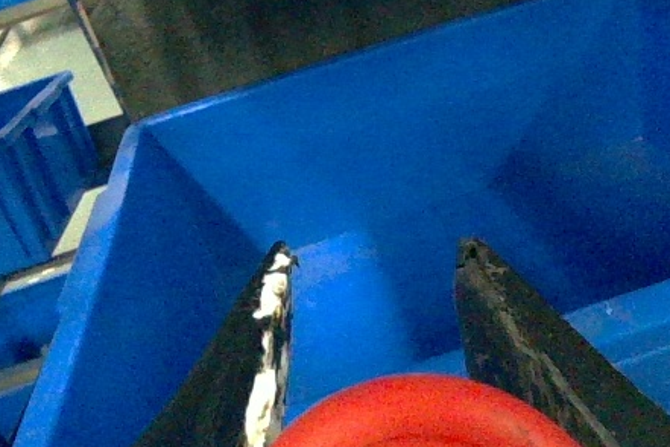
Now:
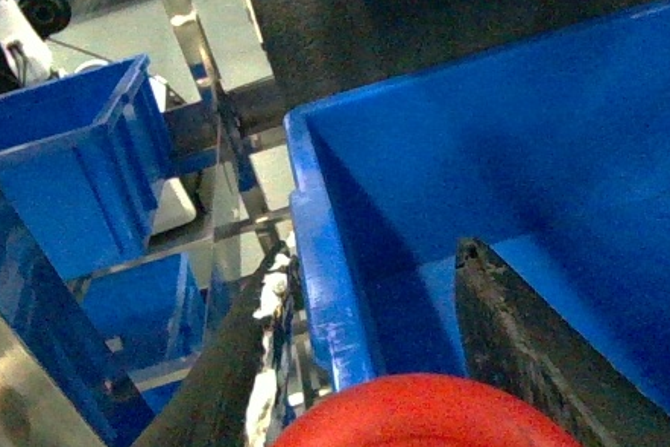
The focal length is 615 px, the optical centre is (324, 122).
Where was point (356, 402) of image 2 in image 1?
on the gripper
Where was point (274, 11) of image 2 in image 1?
[113, 37]
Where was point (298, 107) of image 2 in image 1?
[141, 120]
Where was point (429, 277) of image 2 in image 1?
hidden
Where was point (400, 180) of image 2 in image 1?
[239, 182]
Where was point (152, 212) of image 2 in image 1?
[65, 218]
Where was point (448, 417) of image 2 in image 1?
on the gripper
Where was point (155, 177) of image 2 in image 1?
[73, 186]
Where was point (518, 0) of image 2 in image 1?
[333, 22]
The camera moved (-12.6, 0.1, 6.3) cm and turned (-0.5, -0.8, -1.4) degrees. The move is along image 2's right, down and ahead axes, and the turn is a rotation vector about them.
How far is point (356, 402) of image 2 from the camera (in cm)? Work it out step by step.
Match in image 1: it moves with the camera, so can't triangulate
Depth ≈ 6.8 cm
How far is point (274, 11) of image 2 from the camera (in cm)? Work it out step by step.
Match in image 1: (113, 37)
Lens distortion: small
Corrected for the turn = (113, 37) rotated by (0.5, 0.8, 1.4) degrees = (124, 27)
Parallax in x = 124 − 274 = -150 px
Pixels from centre = 124 − 324 = -200 px
Depth = (focal length × move right − pixels from centre × move ahead) / parallax = (615 × (-12.6) − (-200) × 6.3) / (-150) = (-7749 − (-1260)) / (-150) = -6489 / (-150) = 43.3 cm
